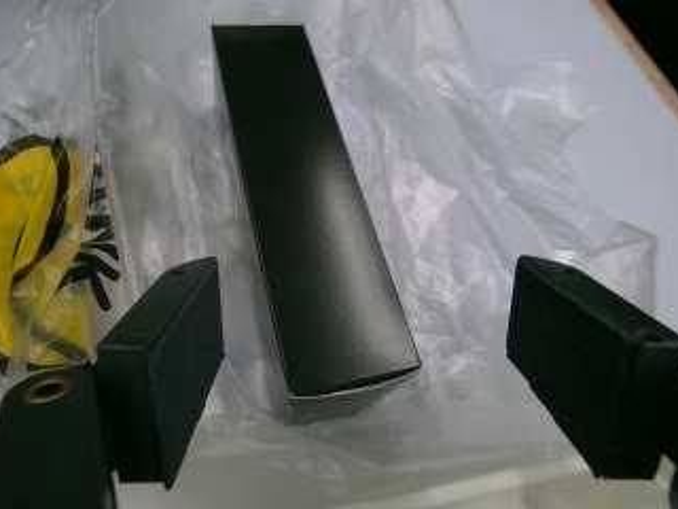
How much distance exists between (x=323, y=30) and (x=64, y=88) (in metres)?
0.159

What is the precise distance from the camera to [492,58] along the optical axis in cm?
36.6

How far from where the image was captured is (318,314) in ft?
0.528

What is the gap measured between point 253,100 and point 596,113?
293mm

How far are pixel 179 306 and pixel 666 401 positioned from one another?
0.246 feet

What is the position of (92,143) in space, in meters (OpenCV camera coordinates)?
(-0.109, -0.049, 0.199)

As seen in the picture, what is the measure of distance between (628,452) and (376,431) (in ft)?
0.450

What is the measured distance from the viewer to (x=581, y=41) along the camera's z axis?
411mm

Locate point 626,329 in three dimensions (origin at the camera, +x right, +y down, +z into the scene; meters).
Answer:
(0.042, 0.011, 0.068)

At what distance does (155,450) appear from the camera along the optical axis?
0.067 m

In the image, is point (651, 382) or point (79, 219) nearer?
point (651, 382)

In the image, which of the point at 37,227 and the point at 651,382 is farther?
the point at 37,227

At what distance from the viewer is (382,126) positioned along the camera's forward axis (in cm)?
26.4

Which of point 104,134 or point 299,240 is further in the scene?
point 104,134

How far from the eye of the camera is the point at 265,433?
0.182 meters

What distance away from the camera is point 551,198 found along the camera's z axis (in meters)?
0.241

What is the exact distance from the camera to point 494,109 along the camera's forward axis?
27.6cm

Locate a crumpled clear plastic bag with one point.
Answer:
(492,160)

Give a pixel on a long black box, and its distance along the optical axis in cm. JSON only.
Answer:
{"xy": [312, 213], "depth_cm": 17.9}
